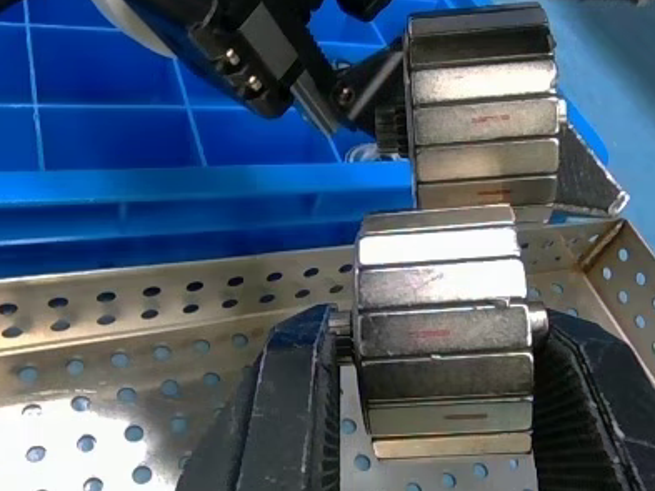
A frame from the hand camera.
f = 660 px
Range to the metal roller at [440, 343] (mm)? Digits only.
81

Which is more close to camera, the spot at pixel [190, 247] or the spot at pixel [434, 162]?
spot at pixel [434, 162]

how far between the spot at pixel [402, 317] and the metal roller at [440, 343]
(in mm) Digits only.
6

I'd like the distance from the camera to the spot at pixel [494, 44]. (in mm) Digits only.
93

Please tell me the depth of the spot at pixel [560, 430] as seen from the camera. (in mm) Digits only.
79

